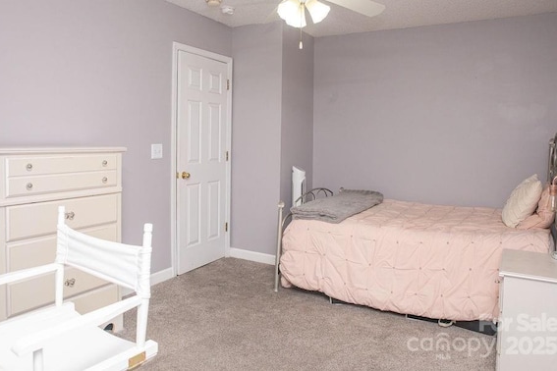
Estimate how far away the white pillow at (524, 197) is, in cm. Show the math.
Edge pixels: (537, 174), (508, 226)
Physical span ≈ 42.8 cm
Span in the image = √((537 - 508)² + (226 - 174)²) = 60 px
Focal length ≈ 430 px
Depth = focal length × physical span / span in the image = 430 × 42.8 / 60 = 306.7 cm
